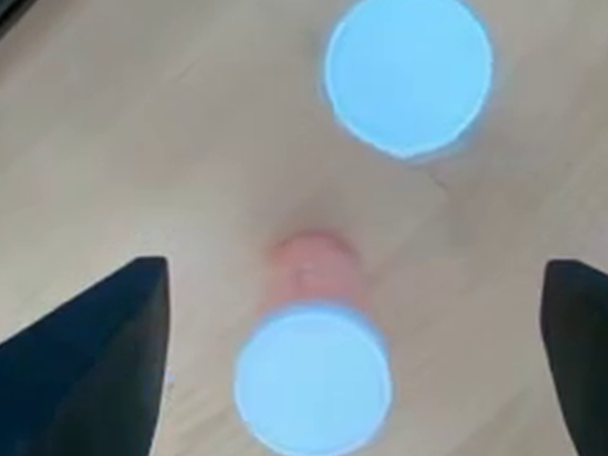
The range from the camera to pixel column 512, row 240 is 191 mm.
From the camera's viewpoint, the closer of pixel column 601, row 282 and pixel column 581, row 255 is pixel column 601, row 282.
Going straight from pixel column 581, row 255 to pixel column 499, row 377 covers 36 mm.
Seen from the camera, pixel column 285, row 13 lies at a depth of 179 mm.
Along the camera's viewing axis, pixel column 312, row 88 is 183 mm out.
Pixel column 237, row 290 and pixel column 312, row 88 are 52 mm apart.
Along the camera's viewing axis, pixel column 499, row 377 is 200 mm out.
